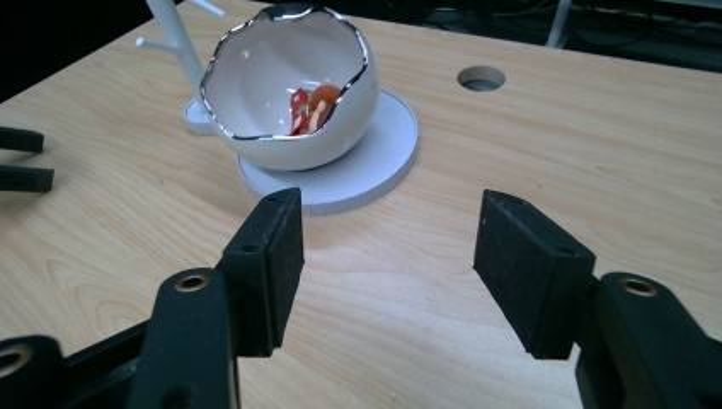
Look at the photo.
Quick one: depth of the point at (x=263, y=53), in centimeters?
32.6 cm

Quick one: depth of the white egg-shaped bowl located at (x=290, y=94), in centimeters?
35.0 cm

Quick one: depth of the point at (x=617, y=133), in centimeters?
32.0 cm

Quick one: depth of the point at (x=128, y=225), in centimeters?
31.9 cm

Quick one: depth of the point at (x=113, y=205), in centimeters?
33.8 cm

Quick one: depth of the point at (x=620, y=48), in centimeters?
152.8 cm

